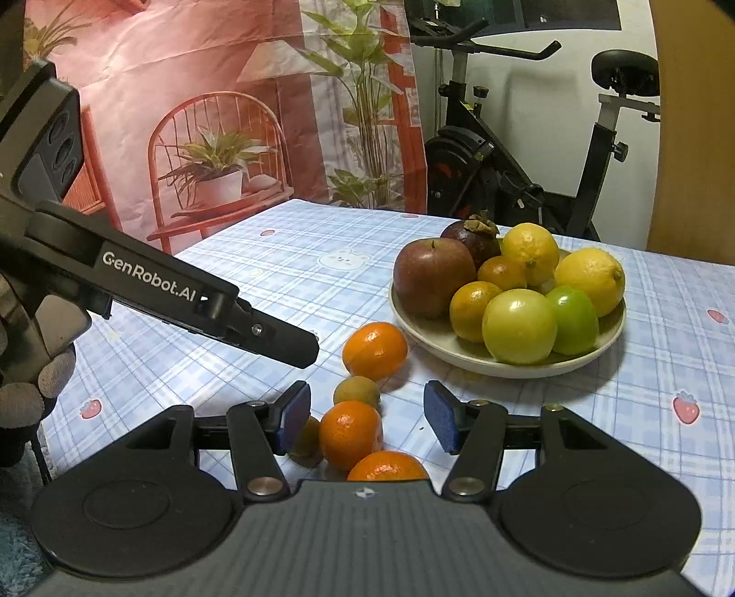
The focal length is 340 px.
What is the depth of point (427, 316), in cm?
24.8
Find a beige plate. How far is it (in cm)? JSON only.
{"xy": [611, 328], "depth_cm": 19.4}
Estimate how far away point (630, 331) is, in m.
0.212
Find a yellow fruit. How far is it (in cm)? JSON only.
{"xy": [590, 270], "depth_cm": 20.3}
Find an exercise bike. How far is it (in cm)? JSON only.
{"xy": [476, 175], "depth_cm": 105.0}
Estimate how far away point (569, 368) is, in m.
0.174
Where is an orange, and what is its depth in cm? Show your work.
Location: (373, 353)
Opposite edges: (347, 368), (402, 335)
Span in the image = √((402 − 347)² + (368 − 335)²) = 64 px
Physical span ≈ 4.0 cm
Distance = focal length × physical span / span in the image = 340 × 4.0 / 64 = 21.2 cm
